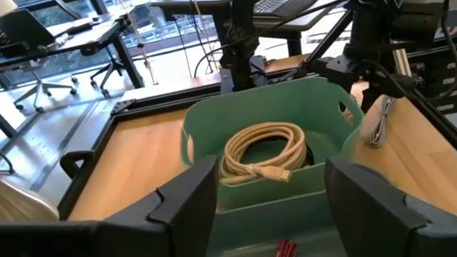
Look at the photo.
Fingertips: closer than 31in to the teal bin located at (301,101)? Yes
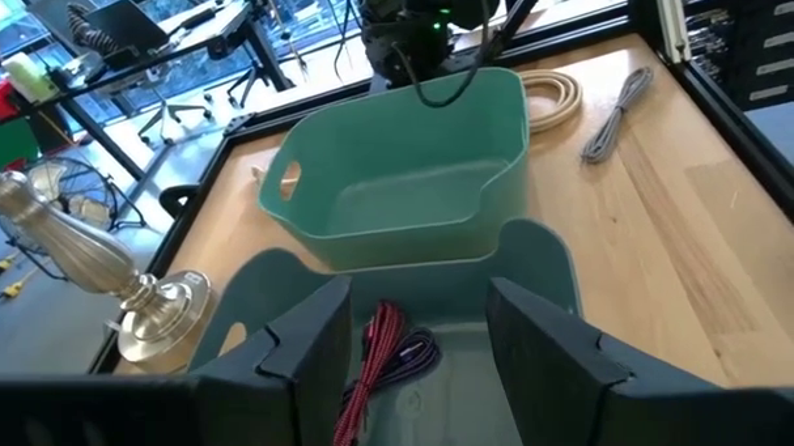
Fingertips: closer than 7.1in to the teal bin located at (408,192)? No
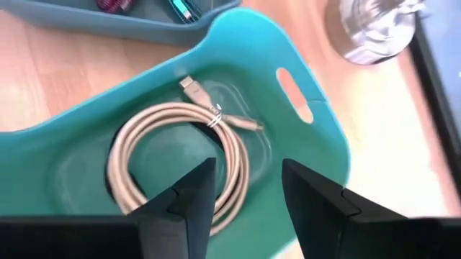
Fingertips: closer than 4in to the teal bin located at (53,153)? No
